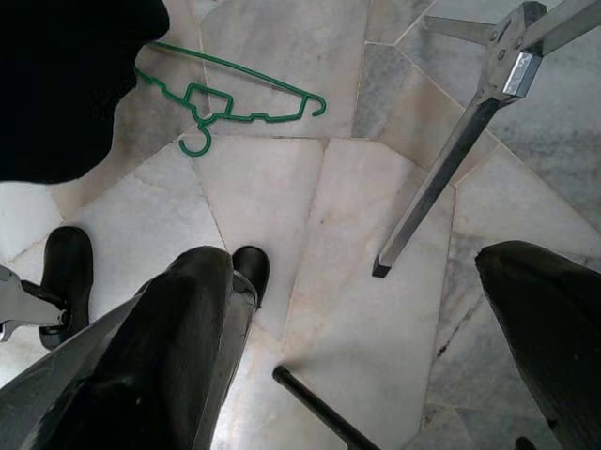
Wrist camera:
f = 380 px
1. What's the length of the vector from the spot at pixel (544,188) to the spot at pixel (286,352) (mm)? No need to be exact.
about 536mm
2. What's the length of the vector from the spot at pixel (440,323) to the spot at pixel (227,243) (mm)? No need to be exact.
about 392mm
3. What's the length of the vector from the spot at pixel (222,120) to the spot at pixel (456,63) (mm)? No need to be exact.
about 419mm
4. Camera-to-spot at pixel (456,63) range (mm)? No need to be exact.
about 661mm
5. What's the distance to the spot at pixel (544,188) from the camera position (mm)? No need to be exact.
about 671mm
